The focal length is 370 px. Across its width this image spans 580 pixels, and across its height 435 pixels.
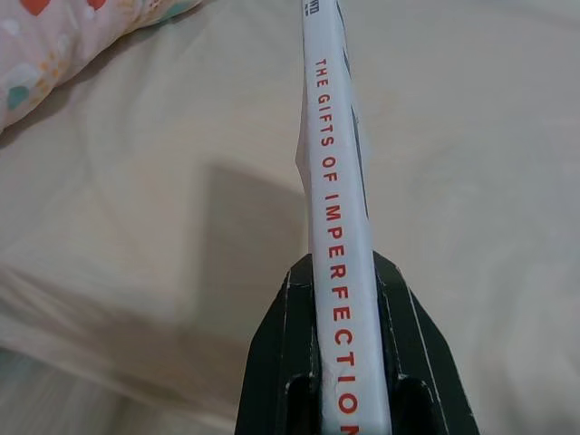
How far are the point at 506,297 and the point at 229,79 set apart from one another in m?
0.38

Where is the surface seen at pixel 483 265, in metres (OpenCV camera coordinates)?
(0.173, 0.046, 0.340)

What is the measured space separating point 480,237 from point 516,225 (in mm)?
50

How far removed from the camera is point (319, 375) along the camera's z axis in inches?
2.65

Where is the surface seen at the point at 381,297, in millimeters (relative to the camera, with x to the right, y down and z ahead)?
(19, 18, 82)

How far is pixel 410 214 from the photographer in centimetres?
36.7

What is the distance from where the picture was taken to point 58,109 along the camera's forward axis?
14.64 inches

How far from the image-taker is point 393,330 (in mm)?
72

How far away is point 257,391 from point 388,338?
27 mm

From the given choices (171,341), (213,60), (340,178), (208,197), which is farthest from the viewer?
(213,60)

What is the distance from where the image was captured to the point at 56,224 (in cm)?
30.1

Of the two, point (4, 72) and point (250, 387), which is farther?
point (4, 72)

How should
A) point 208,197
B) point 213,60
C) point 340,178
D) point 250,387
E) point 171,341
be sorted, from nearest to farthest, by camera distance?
point 250,387
point 340,178
point 171,341
point 208,197
point 213,60

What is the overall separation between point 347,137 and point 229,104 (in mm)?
359

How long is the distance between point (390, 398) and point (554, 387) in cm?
29.4

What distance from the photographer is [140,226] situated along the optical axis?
313mm

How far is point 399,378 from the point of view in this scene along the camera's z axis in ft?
0.21

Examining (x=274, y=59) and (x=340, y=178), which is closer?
(x=340, y=178)

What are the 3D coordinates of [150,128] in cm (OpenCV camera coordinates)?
(-15.1, -9.2, 38.3)

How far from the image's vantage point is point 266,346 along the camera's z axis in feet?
0.24

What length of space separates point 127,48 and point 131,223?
0.27 meters

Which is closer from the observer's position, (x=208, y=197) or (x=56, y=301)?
(x=56, y=301)

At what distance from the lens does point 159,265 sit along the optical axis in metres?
0.29
